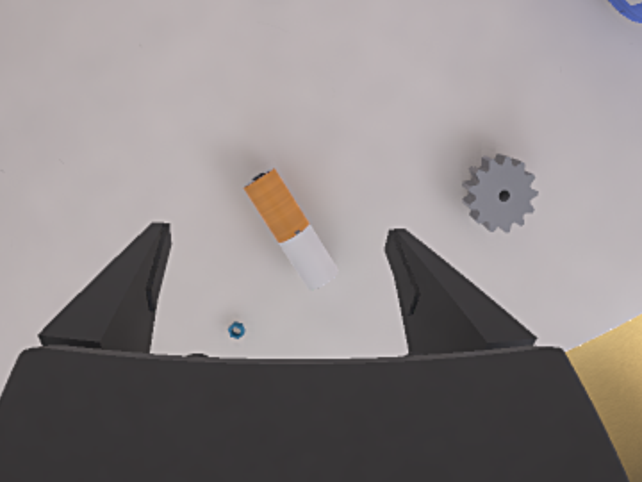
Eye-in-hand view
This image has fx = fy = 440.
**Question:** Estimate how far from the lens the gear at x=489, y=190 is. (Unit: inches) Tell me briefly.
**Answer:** About 9.1 inches from the camera.

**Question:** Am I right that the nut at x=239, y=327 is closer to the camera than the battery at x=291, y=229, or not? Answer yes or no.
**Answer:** no

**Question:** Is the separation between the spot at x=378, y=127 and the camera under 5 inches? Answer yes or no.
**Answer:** no

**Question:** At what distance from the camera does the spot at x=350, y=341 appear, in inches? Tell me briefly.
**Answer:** 11.1 inches, roughly.

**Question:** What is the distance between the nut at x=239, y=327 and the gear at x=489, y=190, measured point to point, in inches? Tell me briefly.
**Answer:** 6.8 inches

